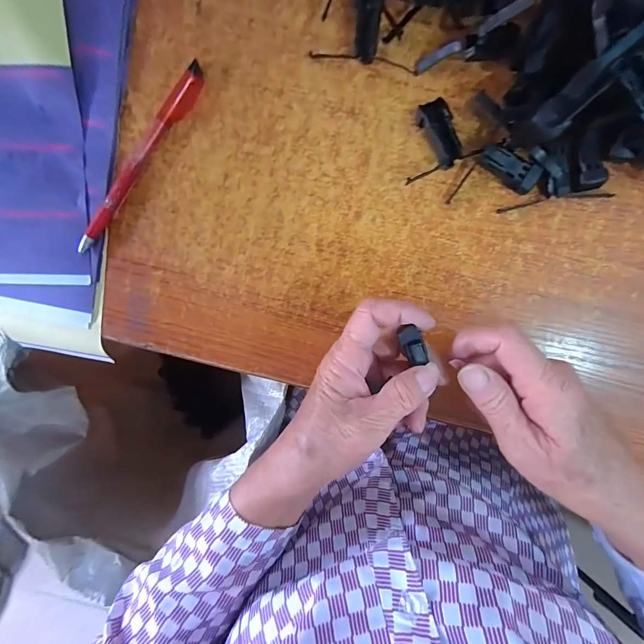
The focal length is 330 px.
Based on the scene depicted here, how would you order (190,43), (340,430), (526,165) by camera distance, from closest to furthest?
(340,430) → (526,165) → (190,43)

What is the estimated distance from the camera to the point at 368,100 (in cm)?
26.2

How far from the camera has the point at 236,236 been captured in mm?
279

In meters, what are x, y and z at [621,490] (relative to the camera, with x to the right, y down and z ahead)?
(0.161, 0.090, 0.171)

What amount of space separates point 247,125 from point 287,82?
4.5 cm

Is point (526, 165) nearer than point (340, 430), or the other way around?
point (340, 430)

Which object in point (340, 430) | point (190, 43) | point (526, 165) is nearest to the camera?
point (340, 430)

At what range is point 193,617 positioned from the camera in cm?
22.7

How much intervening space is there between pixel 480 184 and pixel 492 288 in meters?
0.084

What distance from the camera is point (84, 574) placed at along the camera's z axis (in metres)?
0.344

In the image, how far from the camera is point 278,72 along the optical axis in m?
0.265

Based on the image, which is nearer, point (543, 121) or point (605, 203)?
point (543, 121)

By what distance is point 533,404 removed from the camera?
0.181 m

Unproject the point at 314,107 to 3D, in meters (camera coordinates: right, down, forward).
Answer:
(-0.005, -0.171, 0.266)

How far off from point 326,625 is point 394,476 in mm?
131

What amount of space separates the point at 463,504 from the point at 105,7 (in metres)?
0.488

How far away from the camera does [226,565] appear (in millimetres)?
221

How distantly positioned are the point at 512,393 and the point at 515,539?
0.153m

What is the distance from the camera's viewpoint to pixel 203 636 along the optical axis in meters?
0.236

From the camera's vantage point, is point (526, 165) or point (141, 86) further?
point (141, 86)

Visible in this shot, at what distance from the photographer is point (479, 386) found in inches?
7.53

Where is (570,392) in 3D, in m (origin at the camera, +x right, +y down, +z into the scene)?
(0.135, 0.038, 0.175)

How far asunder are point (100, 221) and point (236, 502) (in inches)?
9.64
